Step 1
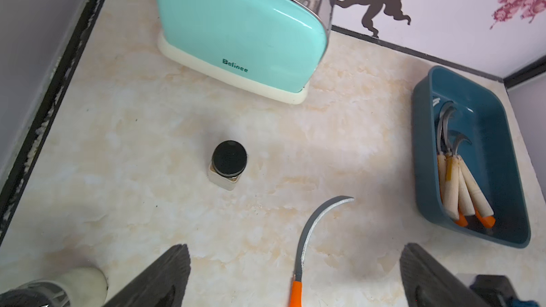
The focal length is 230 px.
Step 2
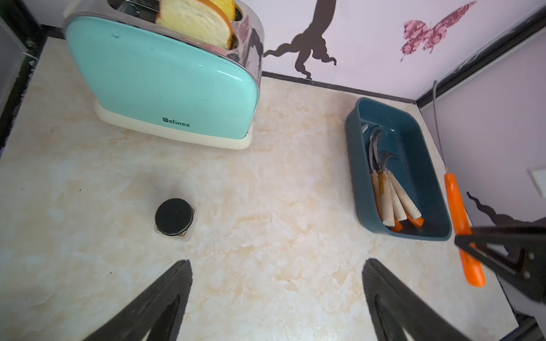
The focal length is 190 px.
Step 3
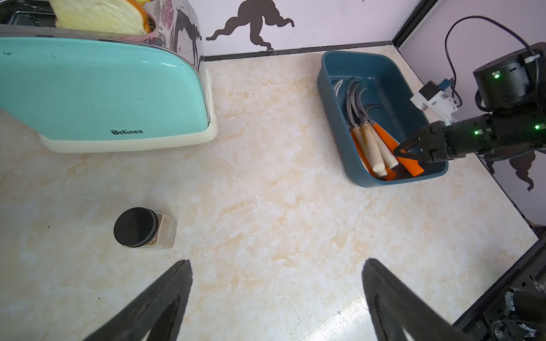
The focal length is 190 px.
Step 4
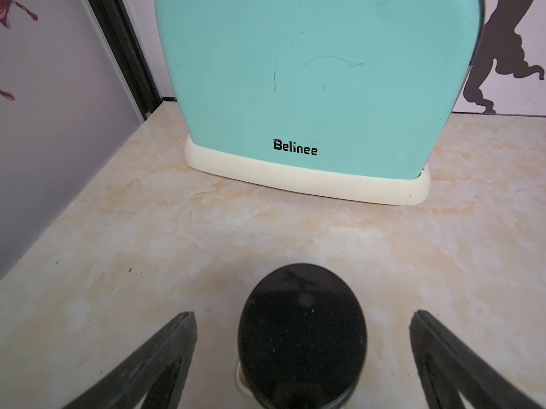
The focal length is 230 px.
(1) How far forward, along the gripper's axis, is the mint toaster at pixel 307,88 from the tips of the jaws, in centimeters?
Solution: around 12.8 centimetres
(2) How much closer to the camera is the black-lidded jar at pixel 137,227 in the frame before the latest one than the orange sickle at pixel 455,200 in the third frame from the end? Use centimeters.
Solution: 4.5 centimetres
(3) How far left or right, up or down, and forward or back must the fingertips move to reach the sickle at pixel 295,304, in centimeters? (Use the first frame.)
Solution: right 0.5 centimetres / down 27.5 centimetres / forward 12.6 centimetres
